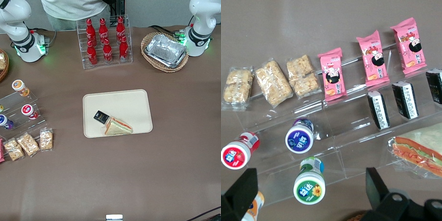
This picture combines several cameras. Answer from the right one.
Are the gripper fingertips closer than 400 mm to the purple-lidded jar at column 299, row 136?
yes
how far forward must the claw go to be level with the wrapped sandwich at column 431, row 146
The wrapped sandwich at column 431, row 146: 147 mm.
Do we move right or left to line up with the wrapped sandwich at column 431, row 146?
Easy: right.
